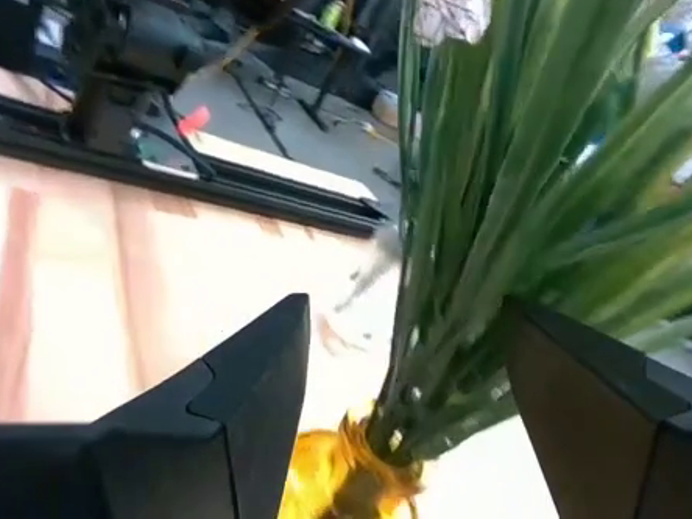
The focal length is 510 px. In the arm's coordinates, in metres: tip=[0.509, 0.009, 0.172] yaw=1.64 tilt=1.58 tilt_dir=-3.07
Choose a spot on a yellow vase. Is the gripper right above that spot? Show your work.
Yellow vase: pixel (359, 473)
Going straight down, the gripper lands at: (419, 319)
Error right in the image ≈ 0.014 m (measured parallel to the ground, though from here the point appears left of the landing spot)
Error up in the image ≈ 0.013 m (measured parallel to the ground, though from here the point appears below the landing spot)
Image right, in the arm's axes = (cos(yaw), sin(yaw)) = (cos(1.64), sin(1.64)) = (-0.069, 0.998)
Image up, in the arm's axes = (-sin(yaw), cos(yaw)) = (-0.998, -0.069)
Move = error right · image right + error up · image up = 0.014 · (-0.069, 0.998) + 0.013 · (-0.998, -0.069) = (-0.014, 0.013) m
Goal = tip + move = (0.509, 0.009) + (-0.014, 0.013) = (0.495, 0.022) m
Length of the move = √((-0.014)² + 0.013²) = 0.019 m
Lined up (within 0.02 m)? 0.019 < 0.02, so yes
